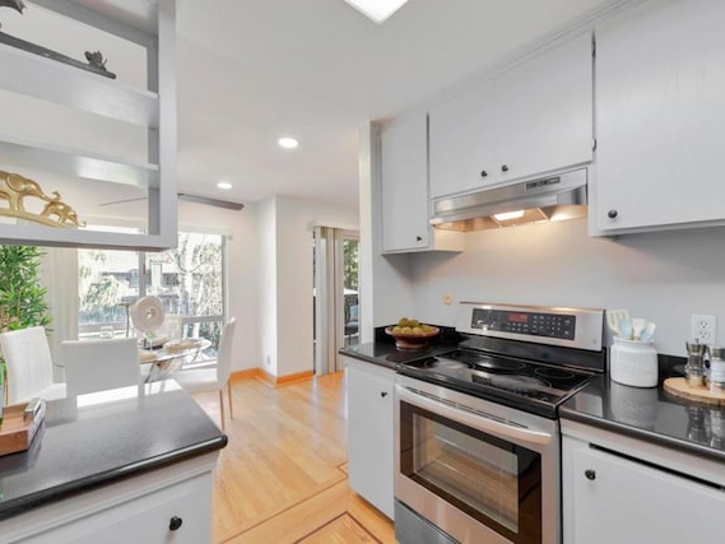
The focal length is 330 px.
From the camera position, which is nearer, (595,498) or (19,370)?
(595,498)

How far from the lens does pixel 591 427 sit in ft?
3.39

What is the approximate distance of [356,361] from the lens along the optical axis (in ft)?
6.35

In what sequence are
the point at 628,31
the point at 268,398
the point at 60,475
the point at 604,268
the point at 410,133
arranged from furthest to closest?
the point at 268,398 > the point at 410,133 > the point at 604,268 > the point at 628,31 > the point at 60,475

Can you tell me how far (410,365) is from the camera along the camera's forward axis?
5.44 ft

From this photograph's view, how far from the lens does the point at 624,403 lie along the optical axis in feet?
3.65

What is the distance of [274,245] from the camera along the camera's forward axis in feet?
13.7

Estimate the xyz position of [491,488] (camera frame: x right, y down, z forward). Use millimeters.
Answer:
(527, 883, 1318)

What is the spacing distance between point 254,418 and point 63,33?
119 inches

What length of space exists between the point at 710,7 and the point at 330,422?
3.37 meters

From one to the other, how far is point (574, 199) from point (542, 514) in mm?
1216

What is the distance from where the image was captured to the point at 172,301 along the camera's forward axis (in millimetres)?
4149

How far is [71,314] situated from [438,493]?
12.2ft

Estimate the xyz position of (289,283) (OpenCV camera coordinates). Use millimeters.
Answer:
(-919, 148, 4242)

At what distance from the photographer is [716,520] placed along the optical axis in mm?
825

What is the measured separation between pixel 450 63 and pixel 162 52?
1235mm

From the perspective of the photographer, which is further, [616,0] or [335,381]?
[335,381]

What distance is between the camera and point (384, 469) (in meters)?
1.76

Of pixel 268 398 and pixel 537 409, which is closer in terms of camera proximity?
pixel 537 409

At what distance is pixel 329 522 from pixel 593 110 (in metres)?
2.41

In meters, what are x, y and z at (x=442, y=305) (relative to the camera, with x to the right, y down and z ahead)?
(0.55, 0.23, 2.23)

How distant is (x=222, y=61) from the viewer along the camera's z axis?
163 centimetres

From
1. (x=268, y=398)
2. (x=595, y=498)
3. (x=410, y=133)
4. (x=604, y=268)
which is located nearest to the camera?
(x=595, y=498)
